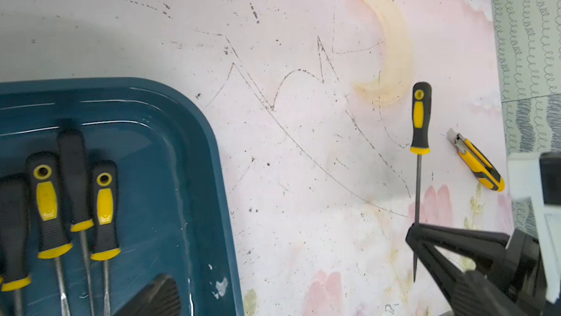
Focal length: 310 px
> How far to go forward till I'm level with the handle at (56,244)?
A. 36 mm B. 77 mm
B.
> Relative to the gripper, is the handle at (56,244) on the left?
A. Yes B. No
A.
